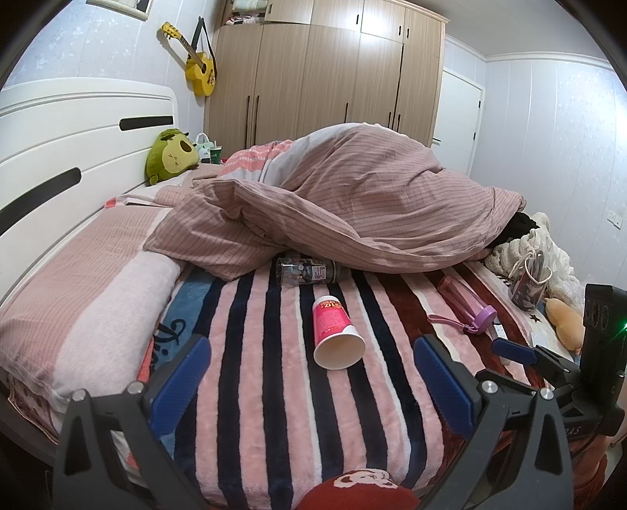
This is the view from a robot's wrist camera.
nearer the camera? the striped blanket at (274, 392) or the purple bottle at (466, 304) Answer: Between the striped blanket at (274, 392) and the purple bottle at (466, 304), the one that comes first in depth is the striped blanket.
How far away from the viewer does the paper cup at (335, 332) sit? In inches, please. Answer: The paper cup at (335, 332) sits 13.7 inches from the camera.
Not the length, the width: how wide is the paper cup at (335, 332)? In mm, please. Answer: The paper cup at (335, 332) has a width of 71 millimetres.
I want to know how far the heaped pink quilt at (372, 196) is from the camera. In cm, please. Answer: The depth of the heaped pink quilt at (372, 196) is 58.1 centimetres.
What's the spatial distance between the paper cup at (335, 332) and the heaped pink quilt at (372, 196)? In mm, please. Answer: Measured in 3D, the distance from the paper cup at (335, 332) to the heaped pink quilt at (372, 196) is 377 millimetres.
